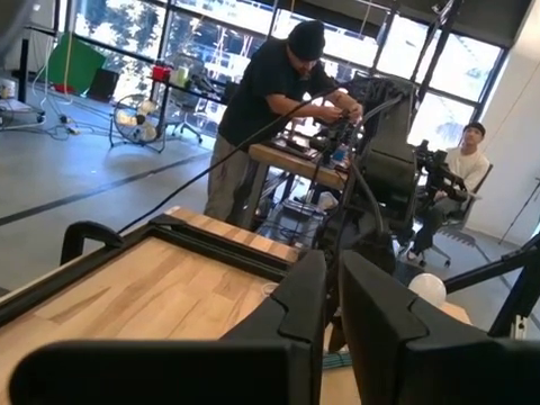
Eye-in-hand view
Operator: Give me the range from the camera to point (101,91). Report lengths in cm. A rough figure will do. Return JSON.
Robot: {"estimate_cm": 477}
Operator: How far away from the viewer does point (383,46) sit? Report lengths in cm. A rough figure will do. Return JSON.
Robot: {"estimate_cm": 415}
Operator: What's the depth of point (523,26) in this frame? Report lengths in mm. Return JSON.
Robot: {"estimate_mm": 3772}
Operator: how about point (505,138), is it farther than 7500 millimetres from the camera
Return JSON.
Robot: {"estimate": false}
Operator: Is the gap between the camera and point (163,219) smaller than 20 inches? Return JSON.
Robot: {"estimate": false}
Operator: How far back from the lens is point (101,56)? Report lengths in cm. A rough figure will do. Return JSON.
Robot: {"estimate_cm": 465}
